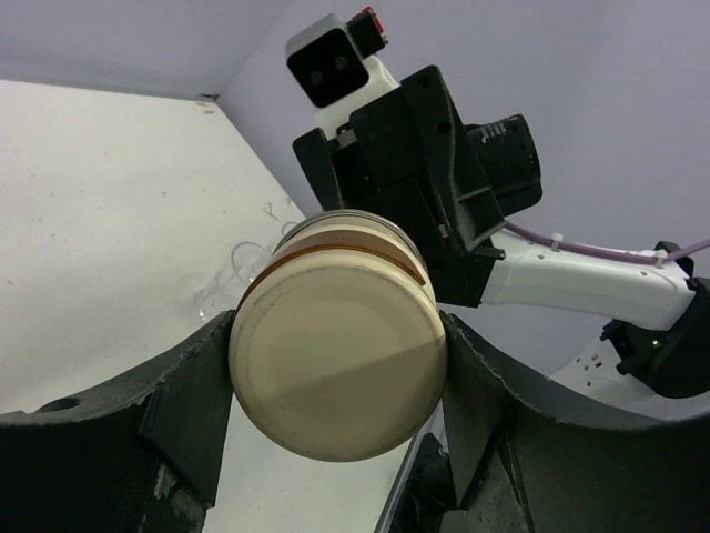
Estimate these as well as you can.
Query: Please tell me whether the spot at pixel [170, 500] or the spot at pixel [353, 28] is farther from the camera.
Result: the spot at pixel [353, 28]
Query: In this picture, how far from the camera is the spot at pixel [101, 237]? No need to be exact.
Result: ~48 centimeters
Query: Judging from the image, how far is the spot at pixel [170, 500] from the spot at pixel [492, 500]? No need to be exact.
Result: ~7 centimeters
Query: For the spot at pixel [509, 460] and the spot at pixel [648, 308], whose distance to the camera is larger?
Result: the spot at pixel [648, 308]
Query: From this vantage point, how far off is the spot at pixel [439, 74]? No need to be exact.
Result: ~23 centimeters
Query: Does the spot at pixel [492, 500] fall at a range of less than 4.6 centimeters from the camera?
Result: no
